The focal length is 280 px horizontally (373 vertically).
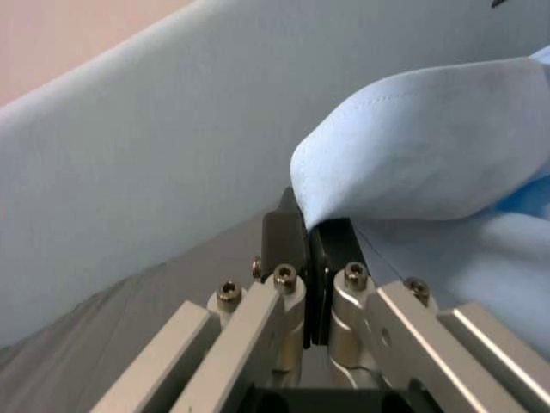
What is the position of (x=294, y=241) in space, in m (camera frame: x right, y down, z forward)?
(0.009, 0.009, 0.111)

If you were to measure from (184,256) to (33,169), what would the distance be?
0.34 meters

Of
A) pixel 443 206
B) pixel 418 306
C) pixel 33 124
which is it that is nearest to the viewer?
pixel 418 306

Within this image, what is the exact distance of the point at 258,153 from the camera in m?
0.63

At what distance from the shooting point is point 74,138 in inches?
22.88

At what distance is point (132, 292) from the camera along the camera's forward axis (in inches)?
22.35

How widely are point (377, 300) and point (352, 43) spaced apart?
2.010ft

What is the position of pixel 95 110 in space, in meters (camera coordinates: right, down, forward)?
(-0.365, -0.155, 0.574)

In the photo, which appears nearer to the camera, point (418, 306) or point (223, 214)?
point (418, 306)

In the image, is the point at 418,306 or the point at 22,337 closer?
the point at 418,306

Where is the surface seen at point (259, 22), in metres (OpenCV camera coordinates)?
(-0.025, -0.289, 0.570)

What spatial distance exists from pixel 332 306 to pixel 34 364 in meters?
0.59

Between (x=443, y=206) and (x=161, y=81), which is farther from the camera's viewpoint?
(x=161, y=81)

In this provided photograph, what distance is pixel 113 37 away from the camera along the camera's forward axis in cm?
64.2

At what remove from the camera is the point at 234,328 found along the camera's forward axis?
7.2 cm

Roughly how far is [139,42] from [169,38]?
0.07 metres

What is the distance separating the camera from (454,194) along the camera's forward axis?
0.12 meters

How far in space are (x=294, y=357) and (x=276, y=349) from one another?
1.6 cm

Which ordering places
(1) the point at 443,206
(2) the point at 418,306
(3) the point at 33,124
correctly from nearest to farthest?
(2) the point at 418,306 → (1) the point at 443,206 → (3) the point at 33,124

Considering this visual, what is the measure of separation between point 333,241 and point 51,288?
78.1cm

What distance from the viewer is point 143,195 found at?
0.63m

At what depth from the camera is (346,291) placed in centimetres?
9.2

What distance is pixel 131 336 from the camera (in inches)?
17.06
